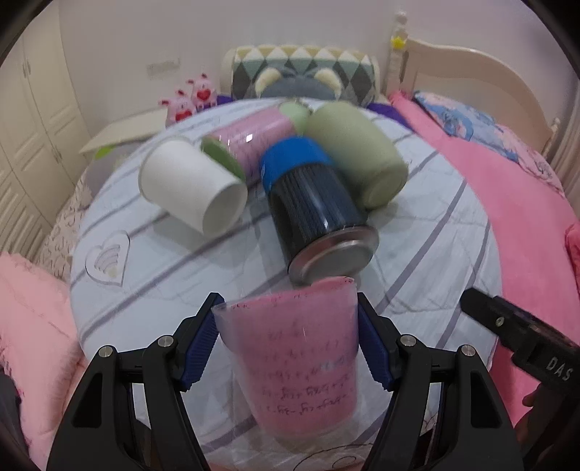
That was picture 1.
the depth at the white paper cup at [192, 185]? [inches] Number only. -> 6.1
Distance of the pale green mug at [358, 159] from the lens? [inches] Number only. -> 7.0
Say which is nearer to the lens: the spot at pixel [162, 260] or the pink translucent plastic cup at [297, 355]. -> pink translucent plastic cup at [297, 355]
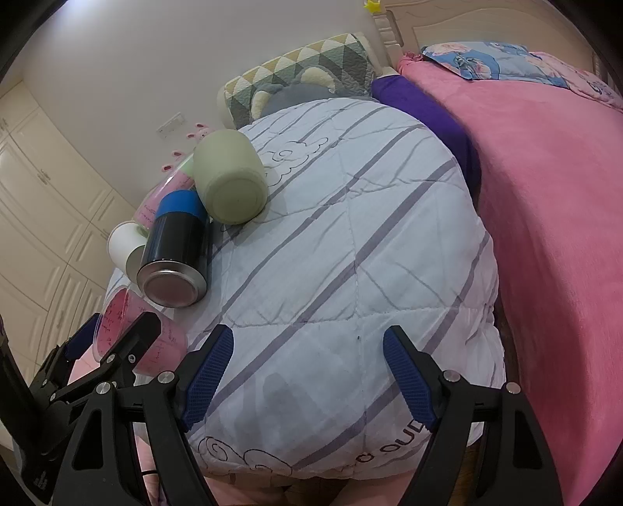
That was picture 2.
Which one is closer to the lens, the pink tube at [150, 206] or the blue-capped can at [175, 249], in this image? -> blue-capped can
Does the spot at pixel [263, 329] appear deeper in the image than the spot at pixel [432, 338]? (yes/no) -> Yes.
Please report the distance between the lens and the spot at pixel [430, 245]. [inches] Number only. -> 5.3
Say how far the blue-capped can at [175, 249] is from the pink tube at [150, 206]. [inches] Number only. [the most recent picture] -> 5.2
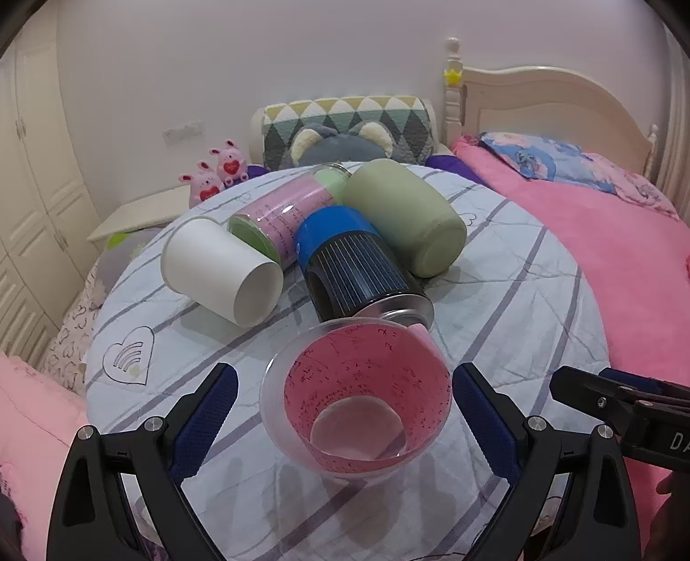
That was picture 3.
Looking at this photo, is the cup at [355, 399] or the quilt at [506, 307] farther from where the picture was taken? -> quilt
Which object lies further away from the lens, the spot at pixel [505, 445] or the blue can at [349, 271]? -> blue can at [349, 271]
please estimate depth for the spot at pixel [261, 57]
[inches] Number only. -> 34.3
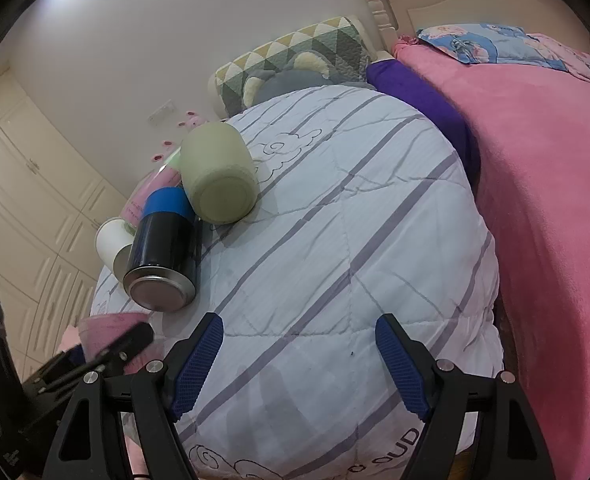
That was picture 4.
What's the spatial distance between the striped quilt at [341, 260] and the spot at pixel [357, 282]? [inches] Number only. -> 0.7
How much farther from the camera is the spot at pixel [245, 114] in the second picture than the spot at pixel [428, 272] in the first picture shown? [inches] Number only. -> 29.0
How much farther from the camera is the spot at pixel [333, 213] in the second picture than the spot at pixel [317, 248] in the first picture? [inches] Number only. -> 2.2
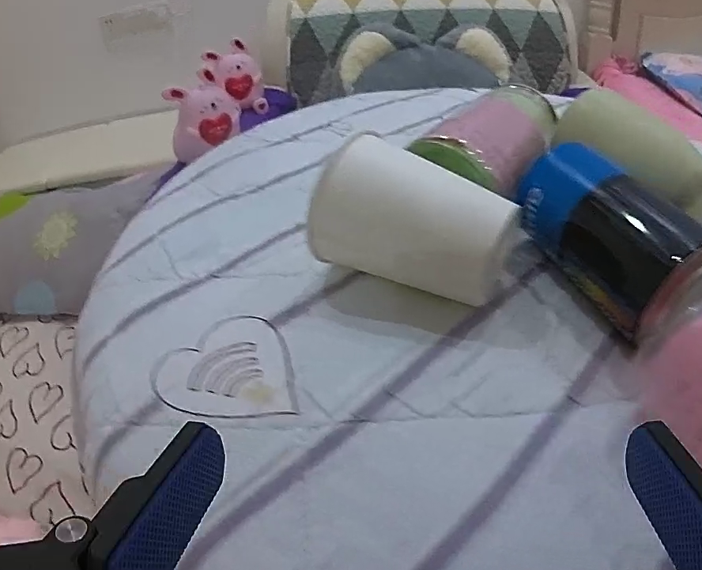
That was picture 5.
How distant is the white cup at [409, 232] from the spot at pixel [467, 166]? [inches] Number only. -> 2.3
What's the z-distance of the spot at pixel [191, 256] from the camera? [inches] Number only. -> 11.2
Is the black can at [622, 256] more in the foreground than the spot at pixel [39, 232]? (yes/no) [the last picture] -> Yes.
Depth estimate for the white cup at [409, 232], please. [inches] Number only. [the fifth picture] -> 8.4
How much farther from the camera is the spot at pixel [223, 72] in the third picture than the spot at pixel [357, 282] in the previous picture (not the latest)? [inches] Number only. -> 30.3
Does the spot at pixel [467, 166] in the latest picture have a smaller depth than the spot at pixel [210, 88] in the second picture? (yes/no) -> Yes.
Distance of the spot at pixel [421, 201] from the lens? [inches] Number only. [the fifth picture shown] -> 8.4
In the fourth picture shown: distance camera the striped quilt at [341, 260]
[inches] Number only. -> 5.7
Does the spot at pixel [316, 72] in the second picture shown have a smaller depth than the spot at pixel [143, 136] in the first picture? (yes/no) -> Yes.
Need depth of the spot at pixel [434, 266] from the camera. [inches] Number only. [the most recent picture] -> 8.4
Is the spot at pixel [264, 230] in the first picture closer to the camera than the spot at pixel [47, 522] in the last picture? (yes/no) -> Yes.
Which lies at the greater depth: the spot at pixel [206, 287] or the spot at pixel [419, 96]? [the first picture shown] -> spot at pixel [419, 96]
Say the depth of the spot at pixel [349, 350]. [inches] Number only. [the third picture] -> 4.8
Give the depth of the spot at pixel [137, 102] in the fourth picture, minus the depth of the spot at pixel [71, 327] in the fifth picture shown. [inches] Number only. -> 8.2
